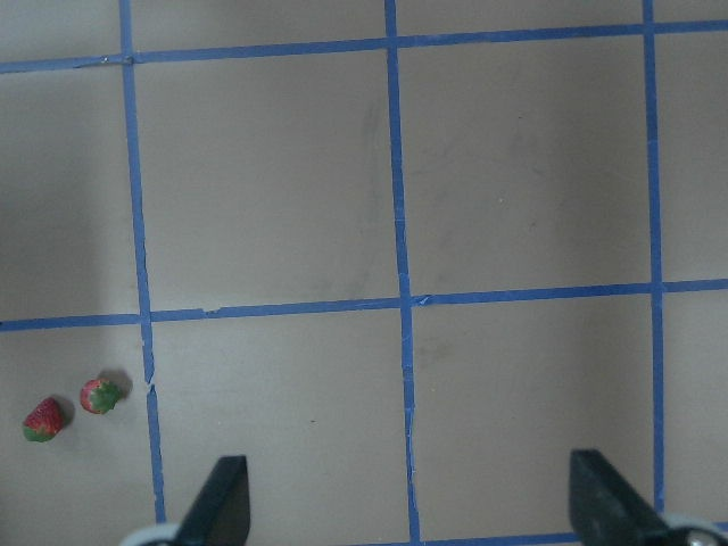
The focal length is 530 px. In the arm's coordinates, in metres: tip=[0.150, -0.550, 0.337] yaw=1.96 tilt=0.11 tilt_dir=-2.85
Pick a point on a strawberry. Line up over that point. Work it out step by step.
Strawberry: pixel (41, 425)
Where the gripper would land: (379, 337)
Error right in the image ~ -0.305 m
Error up in the image ~ -0.071 m
Image right, in the arm's axes = (cos(yaw), sin(yaw)) = (cos(1.96), sin(1.96)) = (-0.379, 0.925)
Image up, in the arm's axes = (-sin(yaw), cos(yaw)) = (-0.925, -0.379)
Move = error right * image right + error up * image up = -0.305 * (-0.379, 0.925) + (-0.071) * (-0.925, -0.379) = (0.181, -0.255) m
Goal = tip + move = (0.150, -0.550) + (0.181, -0.255) = (0.331, -0.805) m
Distance to move = sqrt(0.181**2 + (-0.255)**2) = 0.313 m
Already lined up (within 0.02 m)? 0.313 >= 0.02, so no
